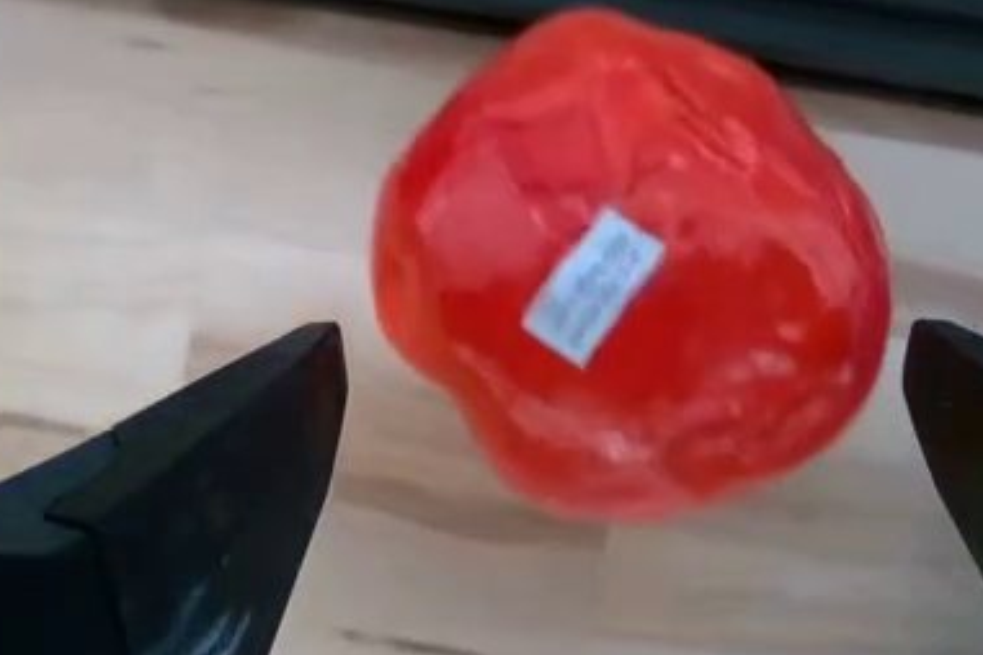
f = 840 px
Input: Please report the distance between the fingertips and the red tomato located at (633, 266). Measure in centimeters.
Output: 1.2
